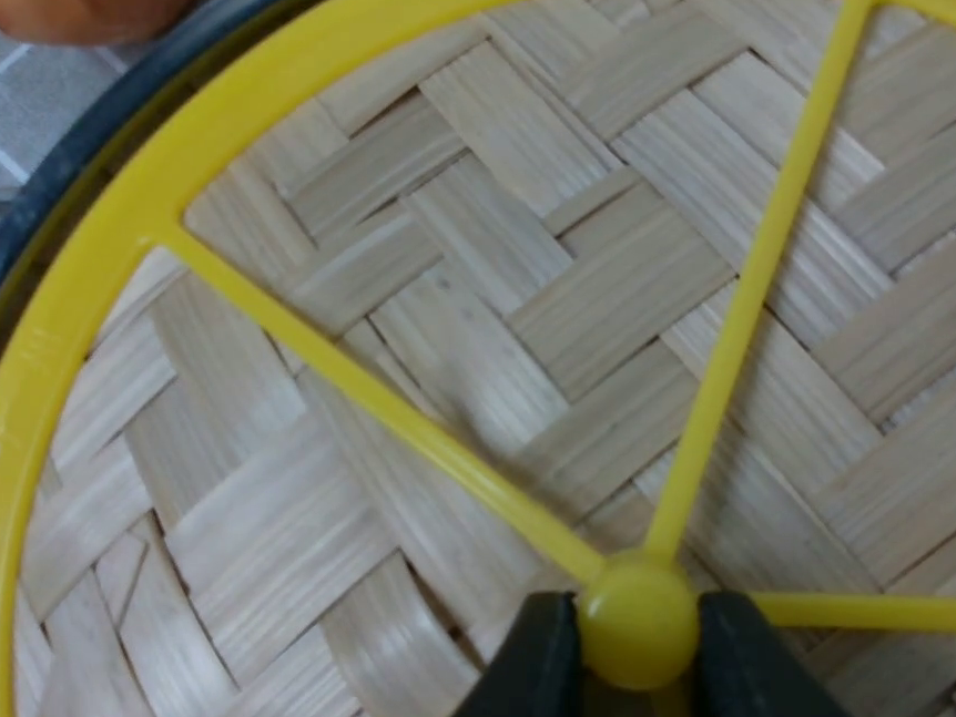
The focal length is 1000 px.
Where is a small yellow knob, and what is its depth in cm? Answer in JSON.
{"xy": [637, 606], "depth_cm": 10.5}
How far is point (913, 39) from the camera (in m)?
0.152
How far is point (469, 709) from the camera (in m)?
0.088
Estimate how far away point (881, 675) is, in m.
0.117
